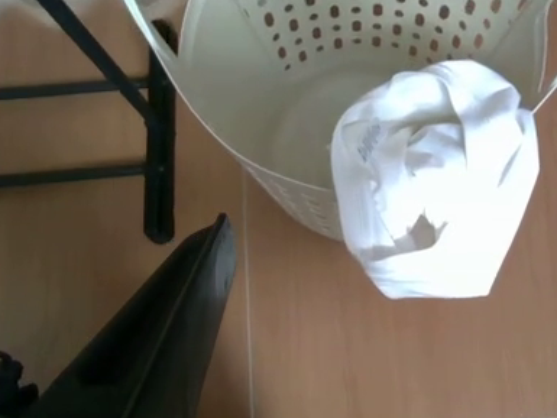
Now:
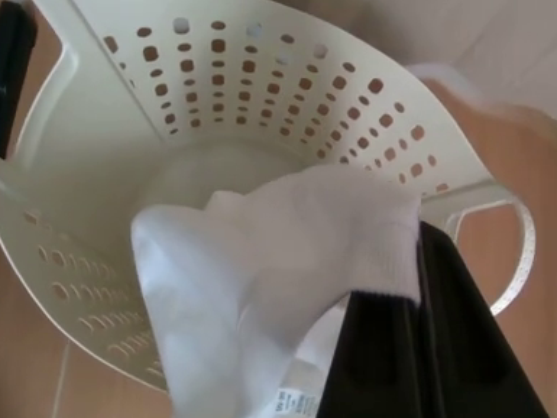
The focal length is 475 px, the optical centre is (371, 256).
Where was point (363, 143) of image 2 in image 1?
[445, 12]
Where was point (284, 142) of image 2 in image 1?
[378, 55]
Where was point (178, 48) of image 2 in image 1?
out of view
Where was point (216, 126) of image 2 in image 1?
[319, 56]
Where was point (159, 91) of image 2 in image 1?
[268, 21]
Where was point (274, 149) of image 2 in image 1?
[372, 66]
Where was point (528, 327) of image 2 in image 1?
out of view
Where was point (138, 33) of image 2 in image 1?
out of view
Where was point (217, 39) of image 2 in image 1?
out of view
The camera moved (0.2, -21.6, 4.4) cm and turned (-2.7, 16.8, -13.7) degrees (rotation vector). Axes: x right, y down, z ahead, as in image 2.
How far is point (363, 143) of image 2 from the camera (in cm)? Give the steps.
In image 1: (445, 12)
Lens distortion: small
Corrected for the turn = (445, 12) rotated by (2.7, -16.8, 13.7) degrees = (365, -3)
Parallax in y = -3 - 143 = -146 px
Pixels from centre = -3 - 256 = -259 px
Depth = (focal length * move down - pixels from centre * move ahead) / parallax = (475 * (-21.6) - (-259) * 4.4) / (-146) = (-10260 - (-1139.6)) / (-146) = -9120.4 / (-146) = 62.5 cm
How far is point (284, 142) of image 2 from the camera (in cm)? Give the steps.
In image 1: (378, 55)
Lens distortion: small
Corrected for the turn = (378, 55) rotated by (2.7, -16.8, 13.7) degrees = (289, 13)
Parallax in y = 13 - 142 = -129 px
Pixels from centre = 13 - 256 = -243 px
Depth = (focal length * move down - pixels from centre * move ahead) / parallax = (475 * (-21.6) - (-243) * 4.4) / (-129) = (-10260 - (-1069.2)) / (-129) = -9190.8 / (-129) = 71.2 cm
